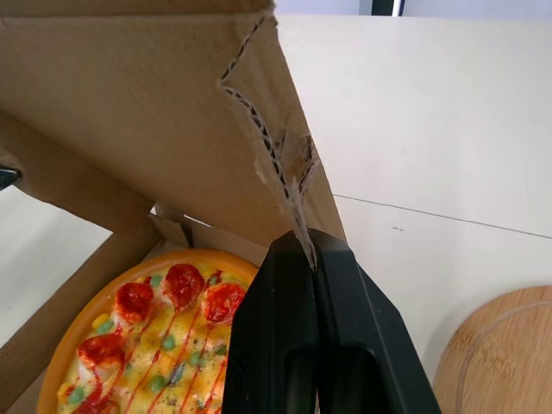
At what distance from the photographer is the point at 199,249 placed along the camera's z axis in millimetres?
272

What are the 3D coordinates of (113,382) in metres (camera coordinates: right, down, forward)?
(-0.107, 0.114, 0.219)

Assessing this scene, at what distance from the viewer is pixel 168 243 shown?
0.303 metres

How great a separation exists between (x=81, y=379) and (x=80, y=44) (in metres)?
0.226

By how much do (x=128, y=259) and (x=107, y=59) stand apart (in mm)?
237

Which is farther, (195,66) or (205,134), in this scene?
(205,134)

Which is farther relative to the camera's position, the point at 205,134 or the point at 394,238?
the point at 394,238

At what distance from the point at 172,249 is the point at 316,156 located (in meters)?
0.242

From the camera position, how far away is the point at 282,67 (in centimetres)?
6.4

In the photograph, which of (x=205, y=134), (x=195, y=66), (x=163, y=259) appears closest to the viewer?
(x=195, y=66)

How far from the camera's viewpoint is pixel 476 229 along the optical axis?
0.274 meters

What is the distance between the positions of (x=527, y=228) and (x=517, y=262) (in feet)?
0.121

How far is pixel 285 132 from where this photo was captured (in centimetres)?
7.3

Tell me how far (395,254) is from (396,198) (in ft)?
0.191

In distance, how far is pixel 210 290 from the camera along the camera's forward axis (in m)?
0.243

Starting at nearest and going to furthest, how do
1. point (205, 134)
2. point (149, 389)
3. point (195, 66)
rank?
point (195, 66)
point (205, 134)
point (149, 389)

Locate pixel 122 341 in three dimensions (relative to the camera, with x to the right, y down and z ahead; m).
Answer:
(-0.108, 0.093, 0.233)

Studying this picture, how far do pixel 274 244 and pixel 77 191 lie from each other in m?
0.199

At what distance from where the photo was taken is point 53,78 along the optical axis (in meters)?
0.103

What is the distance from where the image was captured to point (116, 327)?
0.786 ft

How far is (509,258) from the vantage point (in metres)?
0.254

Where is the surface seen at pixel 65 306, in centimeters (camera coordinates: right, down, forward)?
(-15.6, 7.3, 24.7)
